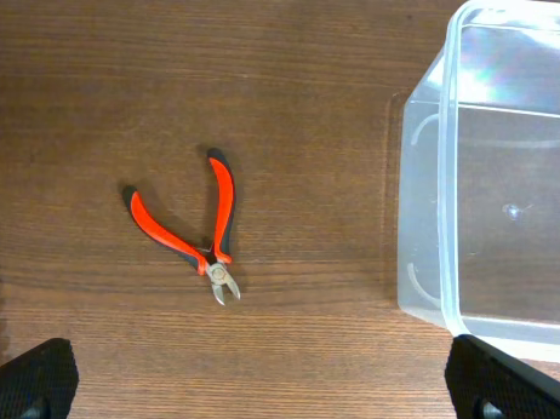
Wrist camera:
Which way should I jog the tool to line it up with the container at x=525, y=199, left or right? Right
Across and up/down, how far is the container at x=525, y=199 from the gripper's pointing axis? Right: 197 mm, down: 44 mm
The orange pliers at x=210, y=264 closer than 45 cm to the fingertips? Yes
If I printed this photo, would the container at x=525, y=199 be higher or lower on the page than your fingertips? Higher
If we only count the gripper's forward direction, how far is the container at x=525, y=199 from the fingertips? About 201 mm
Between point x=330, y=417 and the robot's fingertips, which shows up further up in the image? The robot's fingertips
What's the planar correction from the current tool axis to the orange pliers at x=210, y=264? Left: 37 mm, down: 77 mm
